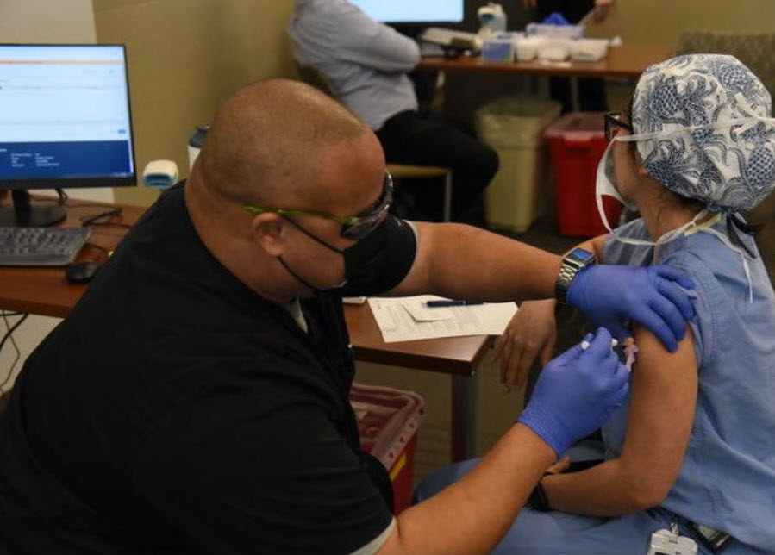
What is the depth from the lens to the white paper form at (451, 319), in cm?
168.9
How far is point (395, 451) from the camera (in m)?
1.876
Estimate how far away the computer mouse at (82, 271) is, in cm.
184.9
